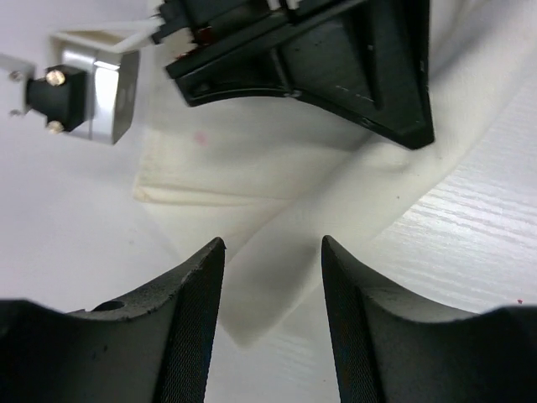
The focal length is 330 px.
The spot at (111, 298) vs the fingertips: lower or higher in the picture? Lower.
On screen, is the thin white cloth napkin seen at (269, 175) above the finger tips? Yes.
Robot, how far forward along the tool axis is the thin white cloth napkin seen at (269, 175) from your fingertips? 2.4 inches.
